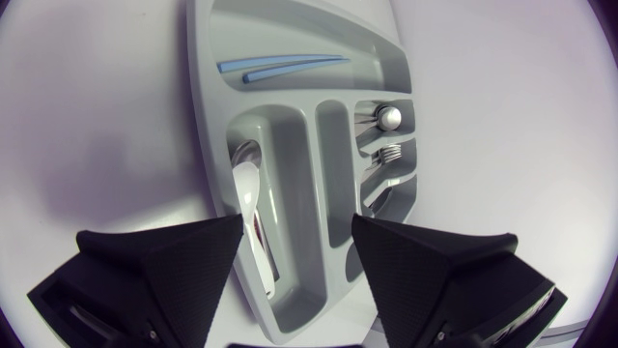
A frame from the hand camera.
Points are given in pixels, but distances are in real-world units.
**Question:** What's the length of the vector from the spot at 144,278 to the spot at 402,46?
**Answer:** It comes to 40.1 centimetres.

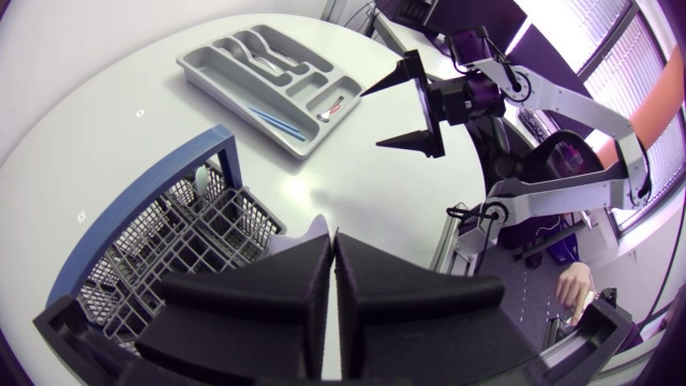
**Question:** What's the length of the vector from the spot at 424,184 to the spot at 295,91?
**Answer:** It comes to 34.1 centimetres.

